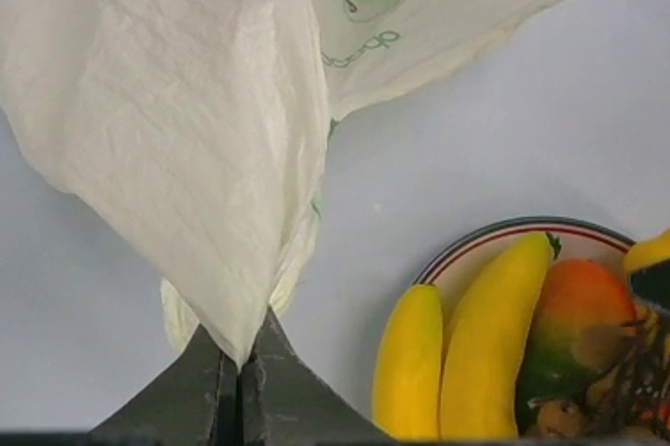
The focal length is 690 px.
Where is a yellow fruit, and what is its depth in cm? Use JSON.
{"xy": [409, 361], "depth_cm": 34.5}
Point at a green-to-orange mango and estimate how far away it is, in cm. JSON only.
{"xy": [583, 294], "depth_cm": 35.3}
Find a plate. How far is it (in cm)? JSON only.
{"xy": [452, 270], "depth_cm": 39.4}
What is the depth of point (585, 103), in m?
0.443
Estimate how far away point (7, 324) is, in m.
0.404
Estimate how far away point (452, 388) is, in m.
0.334
